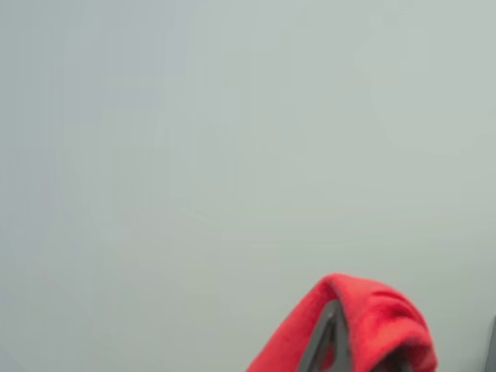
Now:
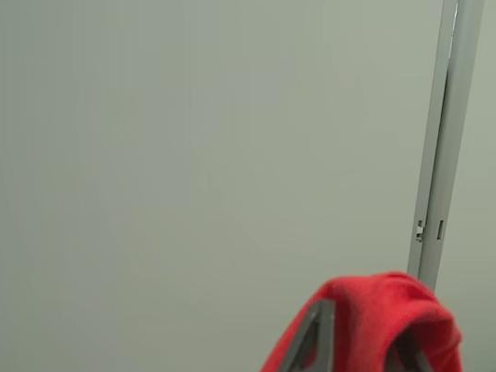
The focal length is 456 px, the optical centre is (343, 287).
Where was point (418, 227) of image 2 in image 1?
out of view
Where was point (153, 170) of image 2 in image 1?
[275, 96]
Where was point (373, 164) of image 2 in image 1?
[495, 93]
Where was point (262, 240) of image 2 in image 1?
[376, 173]
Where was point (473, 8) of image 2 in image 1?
out of view
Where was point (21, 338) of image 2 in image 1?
[153, 262]
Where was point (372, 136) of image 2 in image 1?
out of view
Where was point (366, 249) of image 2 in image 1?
[481, 187]
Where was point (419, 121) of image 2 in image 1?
out of view
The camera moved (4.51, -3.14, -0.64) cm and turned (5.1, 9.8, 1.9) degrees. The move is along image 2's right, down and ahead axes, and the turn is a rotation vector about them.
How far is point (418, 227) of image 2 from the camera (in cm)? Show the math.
Same point in image 1: out of view, so can't triangulate
Depth ≈ 77.9 cm
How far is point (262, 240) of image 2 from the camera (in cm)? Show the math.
Same point in image 1: (376, 173)
Lens distortion: small
Without the rotation = (376, 173) rotated by (-5.1, -9.8, -1.9) degrees = (295, 215)
Shift in x = 295 − 262 = 33 px
Pixels from centre = 295 − 343 = -48 px
Depth = (focal length × move right − pixels from centre × move ahead) ÷ shift = (456 × 4.51 − (-48) × (-0.64)) ÷ 33 = (2056.56 − 30.72) ÷ 33 = 2025.84 ÷ 33 = 61.4 cm
